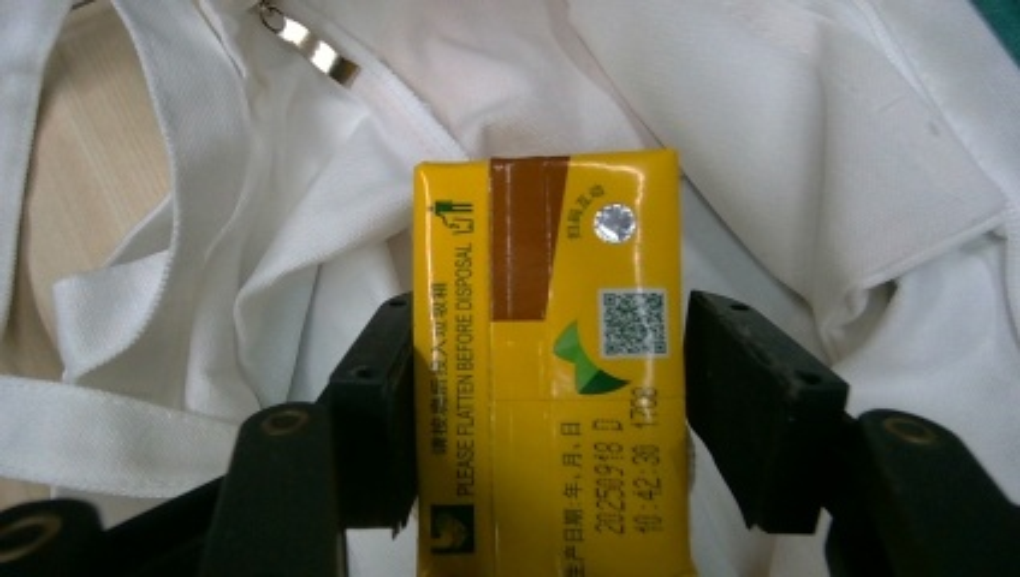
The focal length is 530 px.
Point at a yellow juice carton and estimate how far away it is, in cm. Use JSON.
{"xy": [549, 361], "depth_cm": 7.5}
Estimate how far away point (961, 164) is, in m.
0.129
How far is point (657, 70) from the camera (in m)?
0.166
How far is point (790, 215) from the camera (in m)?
0.160
